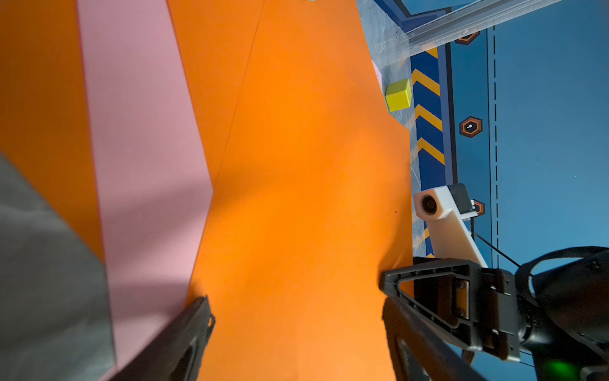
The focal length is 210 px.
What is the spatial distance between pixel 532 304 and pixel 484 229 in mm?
435

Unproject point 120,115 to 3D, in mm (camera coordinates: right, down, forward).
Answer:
(-63, -24, 76)

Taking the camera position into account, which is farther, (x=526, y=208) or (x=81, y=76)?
(x=526, y=208)

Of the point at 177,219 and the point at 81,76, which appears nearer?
the point at 81,76

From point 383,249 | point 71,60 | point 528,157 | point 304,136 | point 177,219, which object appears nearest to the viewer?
point 71,60

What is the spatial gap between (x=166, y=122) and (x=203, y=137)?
15 mm

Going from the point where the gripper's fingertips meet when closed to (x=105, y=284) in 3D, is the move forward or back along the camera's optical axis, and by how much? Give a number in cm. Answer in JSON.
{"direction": "back", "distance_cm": 2.3}

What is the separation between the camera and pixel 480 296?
18.6 centimetres

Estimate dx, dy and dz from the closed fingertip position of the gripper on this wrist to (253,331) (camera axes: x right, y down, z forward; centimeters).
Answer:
(-2.4, 2.2, 1.9)

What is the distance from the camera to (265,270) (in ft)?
0.40

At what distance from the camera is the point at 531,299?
203 mm

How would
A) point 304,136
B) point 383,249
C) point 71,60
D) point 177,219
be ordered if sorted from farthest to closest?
1. point 383,249
2. point 304,136
3. point 177,219
4. point 71,60

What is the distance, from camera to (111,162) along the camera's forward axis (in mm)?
74

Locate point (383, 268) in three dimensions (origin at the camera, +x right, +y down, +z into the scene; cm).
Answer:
(7.8, 7.0, 19.6)

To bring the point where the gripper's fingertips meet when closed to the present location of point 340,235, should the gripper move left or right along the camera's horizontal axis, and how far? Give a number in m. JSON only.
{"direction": "right", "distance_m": 0.033}

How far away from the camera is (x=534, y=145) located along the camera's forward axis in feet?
1.52

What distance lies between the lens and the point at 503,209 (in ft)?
1.71

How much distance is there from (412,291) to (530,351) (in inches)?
5.19

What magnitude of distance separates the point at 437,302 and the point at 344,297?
104 millimetres

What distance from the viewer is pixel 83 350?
6.7 centimetres

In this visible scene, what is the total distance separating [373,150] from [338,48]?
0.299 feet

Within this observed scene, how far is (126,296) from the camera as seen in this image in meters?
0.08

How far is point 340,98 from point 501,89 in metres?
0.53

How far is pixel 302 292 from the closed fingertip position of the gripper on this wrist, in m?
0.04

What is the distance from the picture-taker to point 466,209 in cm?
22.5

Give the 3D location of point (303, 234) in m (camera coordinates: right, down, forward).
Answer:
(0.003, 0.029, 0.140)

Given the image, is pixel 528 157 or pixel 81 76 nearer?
pixel 81 76
